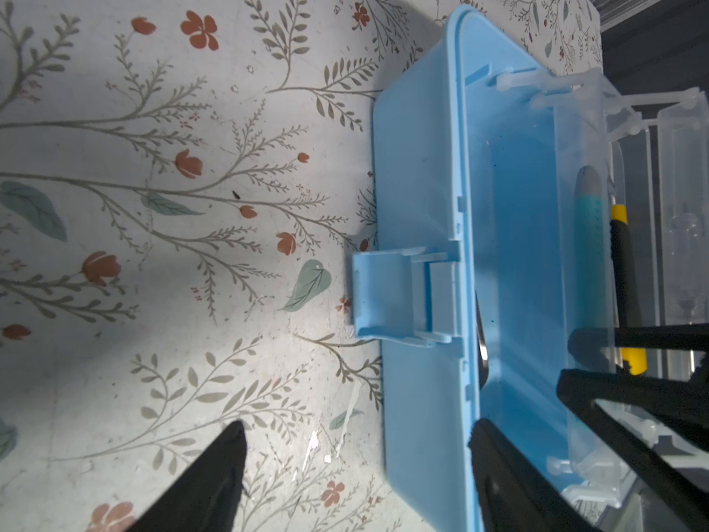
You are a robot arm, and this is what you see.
Q1. Report the depth value at the point at (451, 236). Tell me briefly.
A1. The camera is separated from the point at (451, 236) by 5.4in.

Q2. Report the depth value at the point at (217, 180). Tell me briefly.
A2. The camera is separated from the point at (217, 180) by 5.7in.

Q3. Report the depth value at the point at (430, 449). Tell me briefly.
A3. The camera is separated from the point at (430, 449) by 6.1in.

Q4. Report the depth value at the point at (703, 407). Tell me briefly.
A4. The camera is separated from the point at (703, 407) by 4.3in.

Q5. Report the depth value at the point at (286, 275). Tell me briefly.
A5. The camera is separated from the point at (286, 275) by 6.4in.

